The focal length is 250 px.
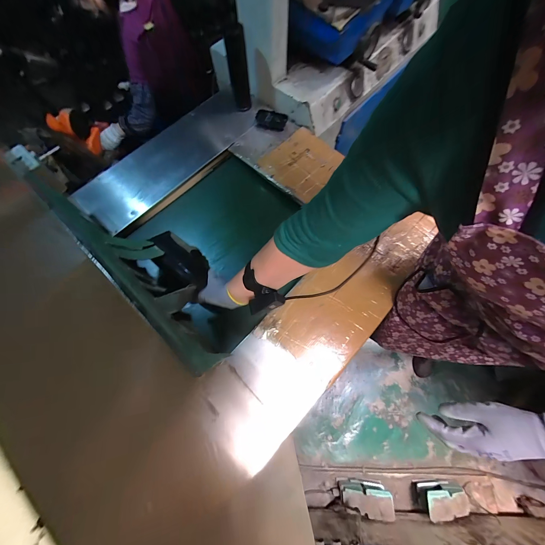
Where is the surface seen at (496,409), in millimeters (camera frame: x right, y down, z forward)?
(311, 190, 341)

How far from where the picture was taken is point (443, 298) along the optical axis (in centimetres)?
44.3

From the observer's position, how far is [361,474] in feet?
3.762

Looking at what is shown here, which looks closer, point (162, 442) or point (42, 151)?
point (162, 442)

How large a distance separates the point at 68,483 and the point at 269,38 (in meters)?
1.230

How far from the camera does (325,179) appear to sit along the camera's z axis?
799mm

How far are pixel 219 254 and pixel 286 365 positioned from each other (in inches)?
15.24

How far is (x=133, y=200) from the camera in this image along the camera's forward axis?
2.764ft

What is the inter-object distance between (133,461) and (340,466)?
3.600ft

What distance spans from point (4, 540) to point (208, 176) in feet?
2.940

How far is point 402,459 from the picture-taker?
3.859ft

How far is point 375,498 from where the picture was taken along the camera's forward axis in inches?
39.86

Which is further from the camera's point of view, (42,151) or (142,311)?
(42,151)

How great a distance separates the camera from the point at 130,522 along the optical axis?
37.2cm

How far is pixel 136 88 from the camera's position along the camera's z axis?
108.3 centimetres

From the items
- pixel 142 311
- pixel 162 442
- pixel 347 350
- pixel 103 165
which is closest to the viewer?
pixel 142 311

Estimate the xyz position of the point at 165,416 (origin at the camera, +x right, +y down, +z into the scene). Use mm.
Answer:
(-221, 299, 508)

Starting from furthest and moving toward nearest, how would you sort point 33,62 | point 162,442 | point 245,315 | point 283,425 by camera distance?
1. point 33,62
2. point 245,315
3. point 283,425
4. point 162,442

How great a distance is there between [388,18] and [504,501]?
2082 mm

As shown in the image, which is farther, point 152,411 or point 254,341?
point 254,341

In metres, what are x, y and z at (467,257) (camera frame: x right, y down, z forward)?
(0.205, -0.016, 0.258)

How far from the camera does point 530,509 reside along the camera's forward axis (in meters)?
1.096

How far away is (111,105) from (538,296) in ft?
9.389
